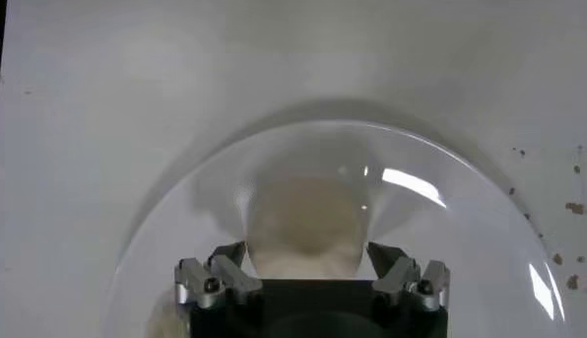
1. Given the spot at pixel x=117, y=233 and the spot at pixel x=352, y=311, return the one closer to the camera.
spot at pixel x=352, y=311
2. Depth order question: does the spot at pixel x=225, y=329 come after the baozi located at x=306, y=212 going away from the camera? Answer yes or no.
No.
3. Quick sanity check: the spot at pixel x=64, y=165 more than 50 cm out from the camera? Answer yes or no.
No.
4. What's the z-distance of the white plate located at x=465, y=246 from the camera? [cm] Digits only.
23.6
